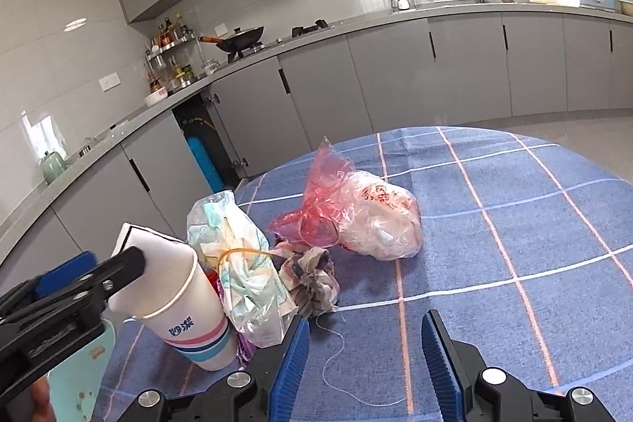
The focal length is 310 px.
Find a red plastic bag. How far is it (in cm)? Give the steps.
Position in the image: (350, 208)
Edges: (304, 189), (409, 256)
Span in pixels = √((409 - 304)² + (256 - 189)²) = 125 px
True span ≈ 9.5 cm
Distance = focal length × true span / span in pixels = 310 × 9.5 / 125 = 23.6 cm
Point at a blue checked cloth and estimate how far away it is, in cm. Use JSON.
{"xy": [546, 263], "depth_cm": 21.1}
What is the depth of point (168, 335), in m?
0.175
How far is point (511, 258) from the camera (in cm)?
22.6
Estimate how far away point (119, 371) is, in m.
0.217
